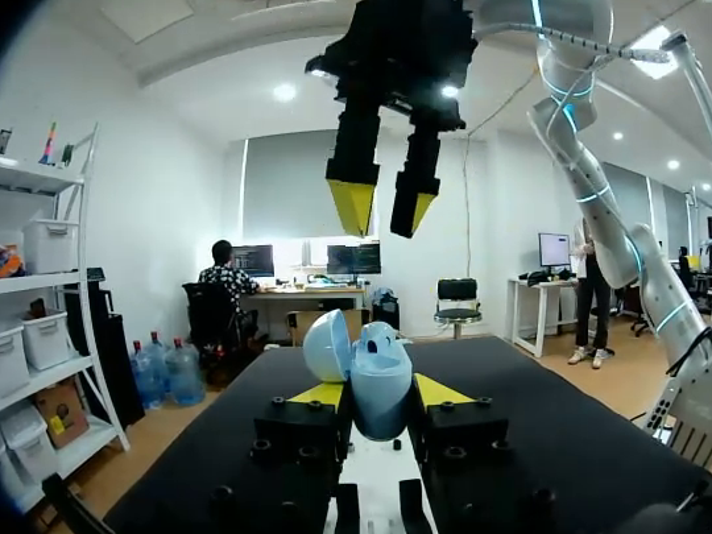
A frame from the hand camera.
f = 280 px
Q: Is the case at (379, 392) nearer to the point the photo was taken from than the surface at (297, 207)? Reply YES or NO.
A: YES
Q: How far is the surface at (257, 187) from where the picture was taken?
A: 9.8 feet
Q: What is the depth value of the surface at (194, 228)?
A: 8.3 feet
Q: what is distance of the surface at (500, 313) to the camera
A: 9.0 feet
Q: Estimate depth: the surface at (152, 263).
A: 6.2 feet
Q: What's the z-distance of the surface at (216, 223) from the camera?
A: 9.6 feet
